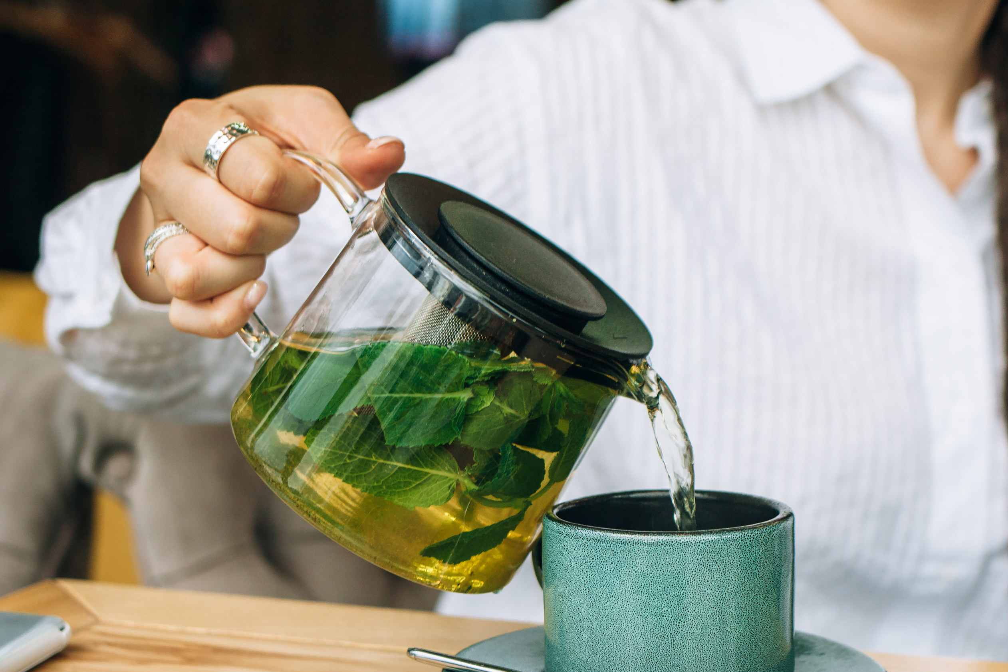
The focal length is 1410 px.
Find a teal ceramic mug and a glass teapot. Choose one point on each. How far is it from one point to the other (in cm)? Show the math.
Teal ceramic mug: at (670, 601), depth: about 45.6 cm
Glass teapot: at (436, 385), depth: about 46.0 cm
Difference across the image: about 10.3 cm
Depth difference = 46.0 - 45.6 = 0.4 cm
Straight-line distance = sqrt(difference across the image^2 + depth difference^2) = sqrt(10.3^2 + 0.4^2) = 10.3 cm
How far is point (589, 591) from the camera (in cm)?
46.6
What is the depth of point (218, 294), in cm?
57.0
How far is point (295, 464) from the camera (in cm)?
48.3
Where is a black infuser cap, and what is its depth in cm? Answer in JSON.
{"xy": [516, 266], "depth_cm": 46.9}
